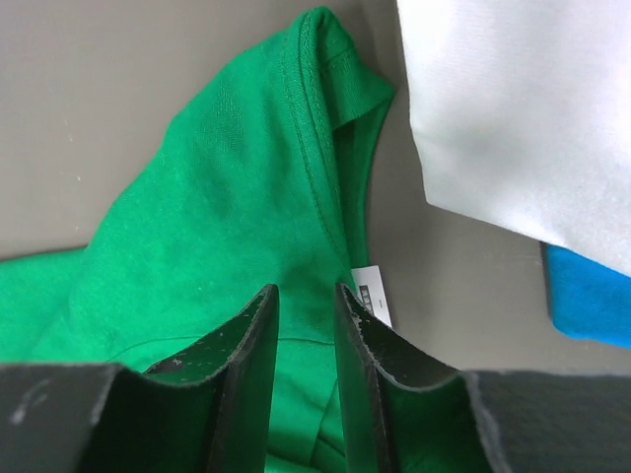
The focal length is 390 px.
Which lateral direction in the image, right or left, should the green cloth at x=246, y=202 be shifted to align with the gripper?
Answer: right
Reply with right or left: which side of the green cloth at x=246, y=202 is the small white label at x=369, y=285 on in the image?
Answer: right
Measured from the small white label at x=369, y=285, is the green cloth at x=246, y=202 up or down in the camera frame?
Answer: up
